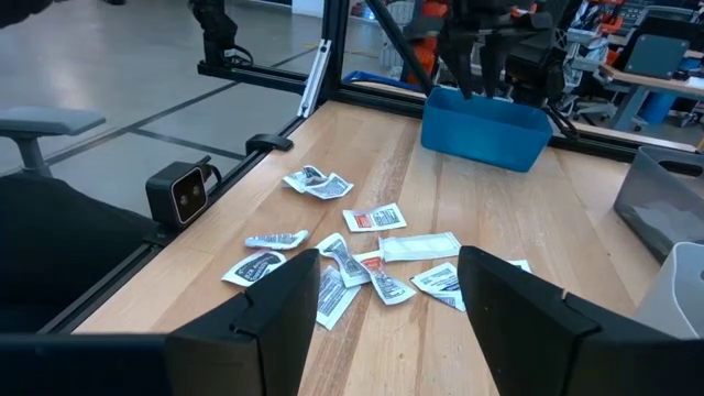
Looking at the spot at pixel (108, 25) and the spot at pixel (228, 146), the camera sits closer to the spot at pixel (228, 146).
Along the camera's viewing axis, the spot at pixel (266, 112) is 2.56 m out.
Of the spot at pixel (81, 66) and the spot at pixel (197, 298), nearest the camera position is the spot at pixel (197, 298).
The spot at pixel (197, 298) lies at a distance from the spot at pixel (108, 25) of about 5.09 m.
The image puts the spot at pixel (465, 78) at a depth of 0.44 m.
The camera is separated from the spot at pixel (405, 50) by 0.61 m.
